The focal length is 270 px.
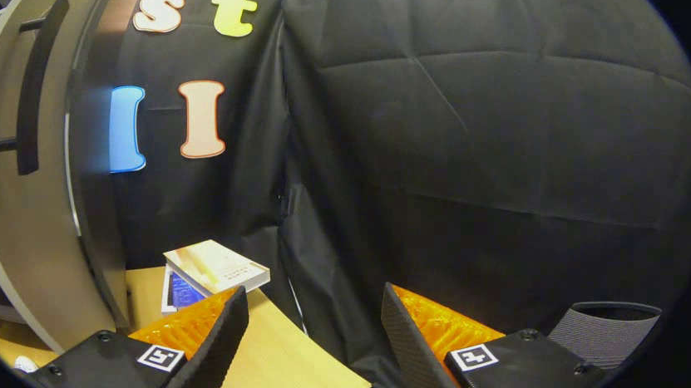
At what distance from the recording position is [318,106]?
2.657ft

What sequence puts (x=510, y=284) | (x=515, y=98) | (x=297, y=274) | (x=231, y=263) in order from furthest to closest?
1. (x=297, y=274)
2. (x=231, y=263)
3. (x=510, y=284)
4. (x=515, y=98)

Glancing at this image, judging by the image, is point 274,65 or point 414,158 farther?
point 274,65

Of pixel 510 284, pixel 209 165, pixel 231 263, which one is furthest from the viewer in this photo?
pixel 209 165

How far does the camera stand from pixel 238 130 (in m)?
0.903

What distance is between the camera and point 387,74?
598 millimetres

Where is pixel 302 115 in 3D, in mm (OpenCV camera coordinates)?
(-146, -307, 870)

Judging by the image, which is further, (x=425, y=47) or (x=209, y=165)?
(x=209, y=165)

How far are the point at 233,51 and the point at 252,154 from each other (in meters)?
0.464

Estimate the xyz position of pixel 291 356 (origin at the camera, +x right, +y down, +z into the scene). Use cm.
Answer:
(-10.1, 39.5, 45.4)

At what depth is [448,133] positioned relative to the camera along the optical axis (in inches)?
21.14

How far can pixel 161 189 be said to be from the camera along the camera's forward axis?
0.712 m

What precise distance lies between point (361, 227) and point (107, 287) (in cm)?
66.3

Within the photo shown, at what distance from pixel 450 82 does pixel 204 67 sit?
0.782 metres

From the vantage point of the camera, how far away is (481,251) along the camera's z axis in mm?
540

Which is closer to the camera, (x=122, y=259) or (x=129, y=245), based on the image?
(x=122, y=259)

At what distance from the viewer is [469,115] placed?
0.498m

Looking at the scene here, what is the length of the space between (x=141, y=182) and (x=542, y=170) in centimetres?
105.7

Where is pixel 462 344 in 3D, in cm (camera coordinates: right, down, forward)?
(4.9, 6.8, 8.2)

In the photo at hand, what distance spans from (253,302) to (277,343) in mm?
182

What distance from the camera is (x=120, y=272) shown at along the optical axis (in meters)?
0.380

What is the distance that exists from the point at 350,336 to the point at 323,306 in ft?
0.631

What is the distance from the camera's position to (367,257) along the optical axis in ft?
2.606
